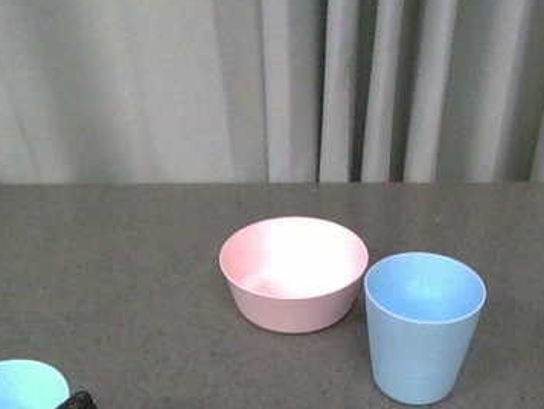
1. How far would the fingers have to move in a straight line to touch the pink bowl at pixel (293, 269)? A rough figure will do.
442 millimetres in a straight line.
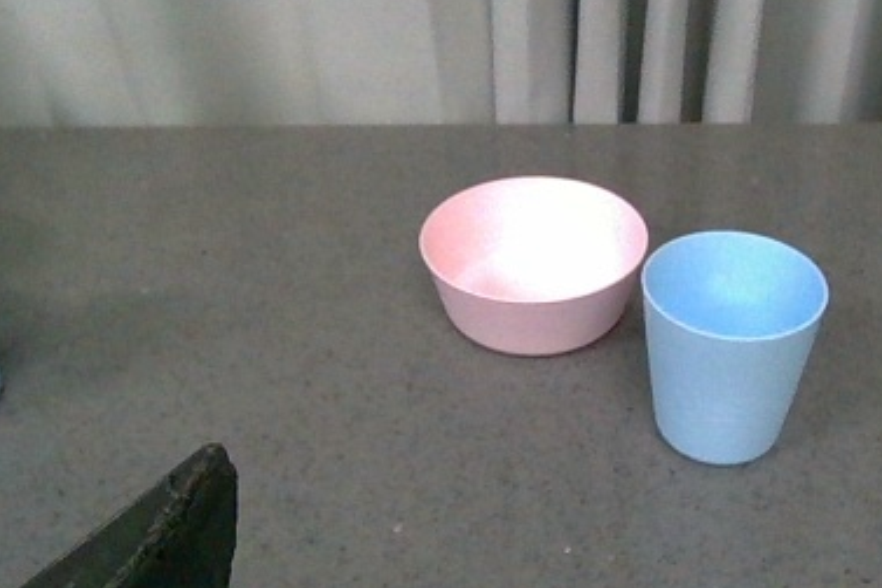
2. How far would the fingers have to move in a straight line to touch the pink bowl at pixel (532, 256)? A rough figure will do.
442 millimetres in a straight line.
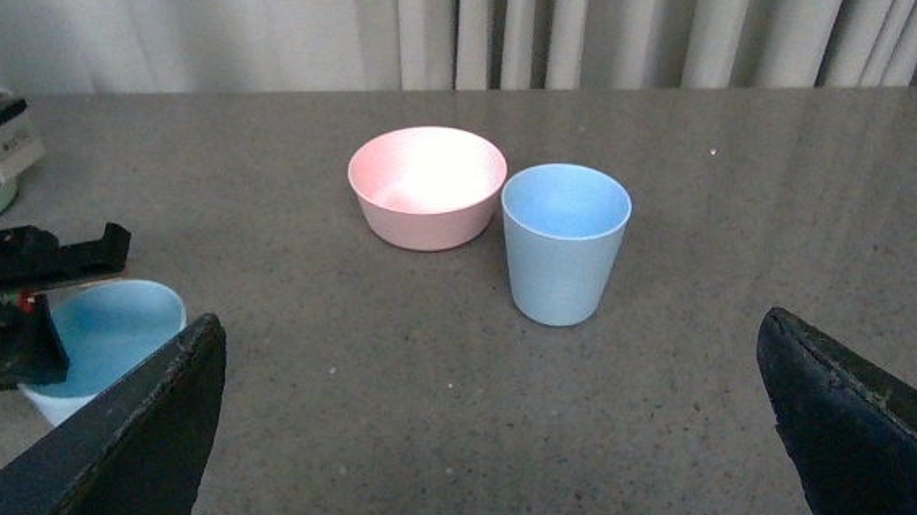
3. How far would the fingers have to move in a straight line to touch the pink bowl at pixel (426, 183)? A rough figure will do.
441 millimetres in a straight line.
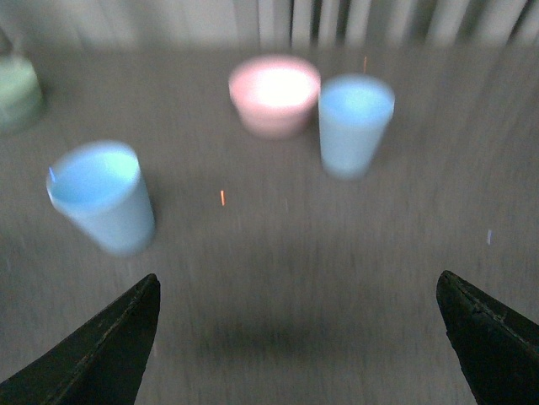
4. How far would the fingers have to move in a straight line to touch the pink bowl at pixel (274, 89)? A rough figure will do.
430 millimetres in a straight line.
